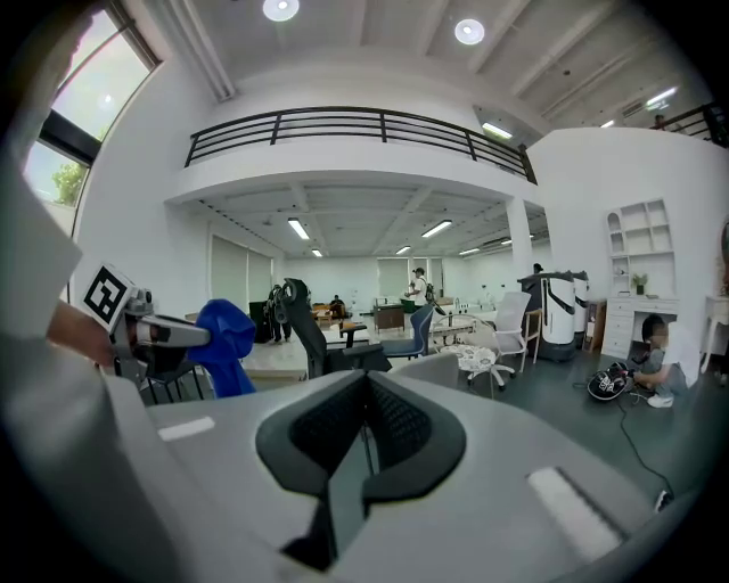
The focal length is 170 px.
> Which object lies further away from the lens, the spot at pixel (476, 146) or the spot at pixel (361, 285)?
the spot at pixel (361, 285)
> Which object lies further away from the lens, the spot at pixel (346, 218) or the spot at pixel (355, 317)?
the spot at pixel (355, 317)
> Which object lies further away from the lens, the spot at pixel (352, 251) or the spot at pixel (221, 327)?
the spot at pixel (352, 251)
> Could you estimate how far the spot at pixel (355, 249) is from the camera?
17.3ft
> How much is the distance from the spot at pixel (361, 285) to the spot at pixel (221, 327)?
17.6ft
